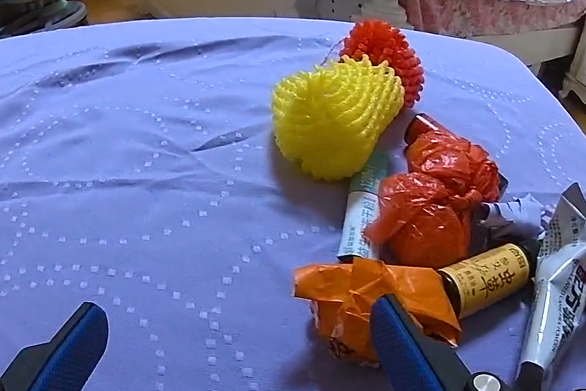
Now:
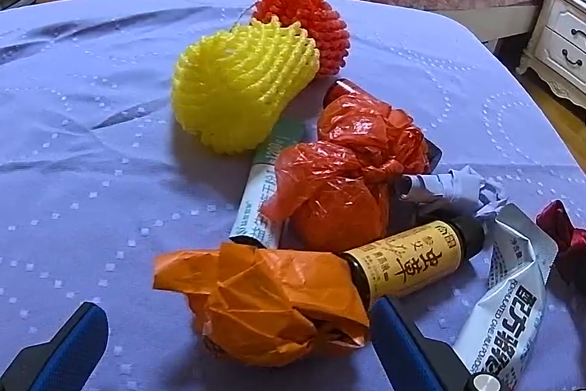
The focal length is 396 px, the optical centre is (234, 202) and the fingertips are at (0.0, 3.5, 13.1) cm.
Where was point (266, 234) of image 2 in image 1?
[370, 253]
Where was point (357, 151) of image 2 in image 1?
[445, 182]
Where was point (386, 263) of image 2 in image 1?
[473, 280]
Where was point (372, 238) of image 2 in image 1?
[457, 258]
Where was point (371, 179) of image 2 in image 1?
[457, 207]
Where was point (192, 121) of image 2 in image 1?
[295, 150]
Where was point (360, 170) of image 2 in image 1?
[447, 198]
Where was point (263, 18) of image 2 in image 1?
[354, 56]
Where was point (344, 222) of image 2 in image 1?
[435, 244]
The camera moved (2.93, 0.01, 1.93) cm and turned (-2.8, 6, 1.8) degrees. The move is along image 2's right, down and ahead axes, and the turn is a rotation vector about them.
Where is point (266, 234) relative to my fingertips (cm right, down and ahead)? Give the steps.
In image 1: (370, 253)
Lens distortion: too large to triangulate
Depth by eye: about 15.0 cm
Right of the camera = (x - centre x) * depth / focal length = (266 - 234) * 15.0 / 396 = 1.2 cm
Down from the camera = (y - centre y) * depth / focal length = (234 - 202) * 15.0 / 396 = 1.2 cm
Offset = (right, down, depth) - fingertips = (1.2, 1.2, 15.0) - (0.0, 3.5, 13.1) = (1.2, -2.3, 1.9) cm
If I closed now, would that point be between the fingertips? no
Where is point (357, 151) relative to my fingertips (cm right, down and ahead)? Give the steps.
In image 1: (445, 182)
Lens distortion: too large to triangulate
Depth by eye: about 15.0 cm
Right of the camera: about 4.8 cm
Down from the camera: about -2.0 cm
Offset = (right, down, depth) - fingertips = (4.8, -2.0, 15.0) - (0.0, 3.5, 13.1) = (4.8, -5.5, 1.9) cm
If I closed now, would that point be between the fingertips? no
